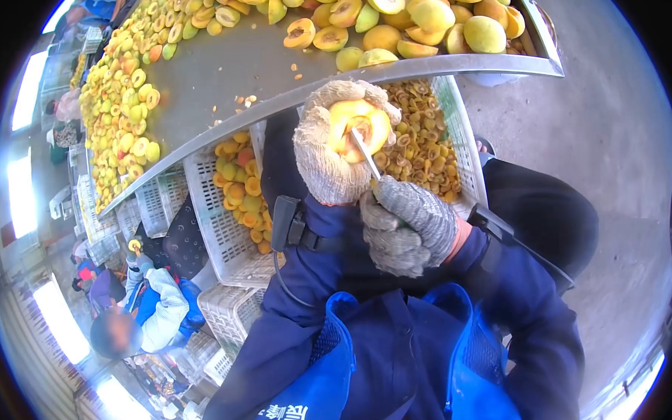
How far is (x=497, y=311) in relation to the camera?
0.761 feet

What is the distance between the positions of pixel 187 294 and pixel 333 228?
970 mm

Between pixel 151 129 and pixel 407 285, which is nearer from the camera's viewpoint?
pixel 407 285

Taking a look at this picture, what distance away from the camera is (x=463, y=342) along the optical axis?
0.559 feet

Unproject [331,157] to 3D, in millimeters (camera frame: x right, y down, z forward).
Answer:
(-4, -50, 217)

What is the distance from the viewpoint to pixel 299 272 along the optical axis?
0.299 metres

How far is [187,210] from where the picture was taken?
811 millimetres

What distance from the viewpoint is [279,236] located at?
11.40 inches

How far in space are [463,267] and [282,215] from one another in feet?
0.780

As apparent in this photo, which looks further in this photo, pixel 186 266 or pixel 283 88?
pixel 186 266

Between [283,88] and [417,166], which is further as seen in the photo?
[417,166]

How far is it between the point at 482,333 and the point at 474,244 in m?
0.112

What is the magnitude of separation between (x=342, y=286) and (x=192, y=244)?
0.817m

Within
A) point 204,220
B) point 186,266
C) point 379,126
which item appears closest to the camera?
point 379,126

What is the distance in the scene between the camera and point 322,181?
0.222 meters

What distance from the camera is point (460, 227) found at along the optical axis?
237 mm

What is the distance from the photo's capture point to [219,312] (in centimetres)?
76.0

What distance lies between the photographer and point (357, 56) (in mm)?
296

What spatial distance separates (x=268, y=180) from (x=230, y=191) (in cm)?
36.8

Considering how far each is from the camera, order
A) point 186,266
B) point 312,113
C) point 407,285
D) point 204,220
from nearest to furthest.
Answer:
1. point 312,113
2. point 407,285
3. point 204,220
4. point 186,266

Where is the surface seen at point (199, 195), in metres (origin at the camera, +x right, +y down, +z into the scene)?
(-0.502, -0.058, 0.739)

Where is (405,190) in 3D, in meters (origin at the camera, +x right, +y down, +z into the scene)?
(0.066, -0.019, 0.213)

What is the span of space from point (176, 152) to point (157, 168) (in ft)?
0.413
